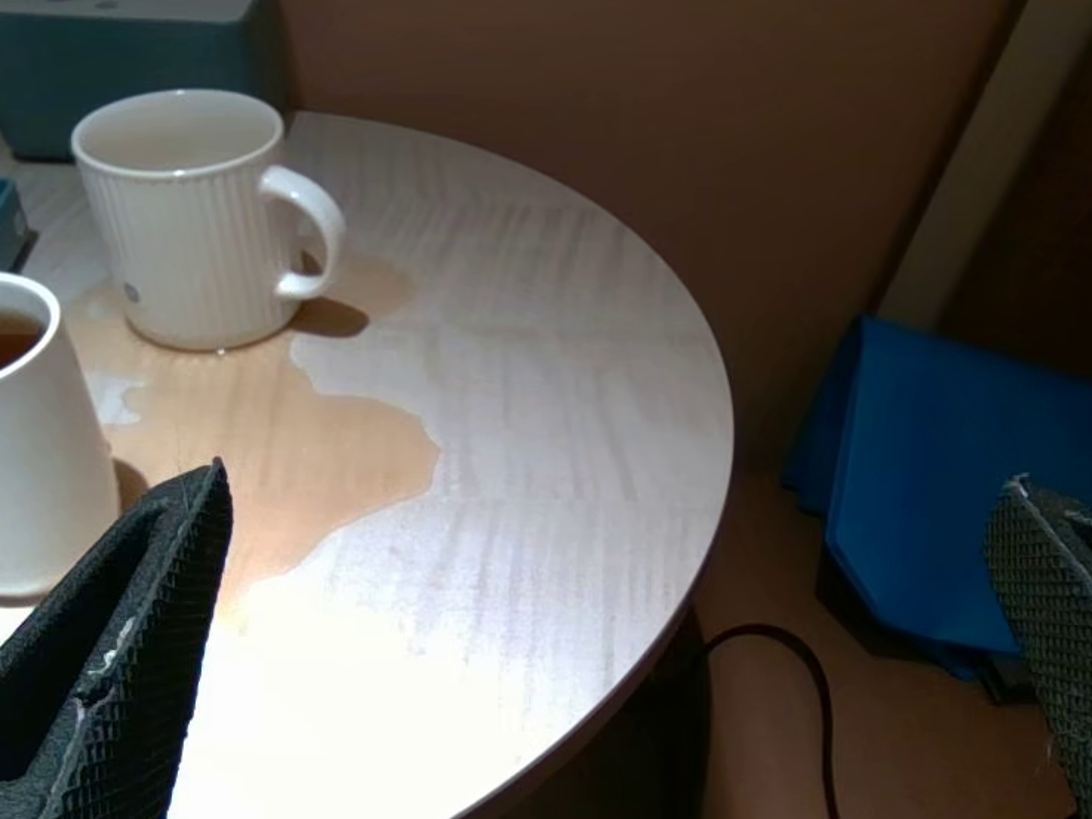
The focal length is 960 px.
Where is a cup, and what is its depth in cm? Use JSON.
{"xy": [193, 184], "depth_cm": 40.5}
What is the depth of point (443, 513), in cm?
39.3
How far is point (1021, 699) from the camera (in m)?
0.66
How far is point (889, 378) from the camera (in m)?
0.69
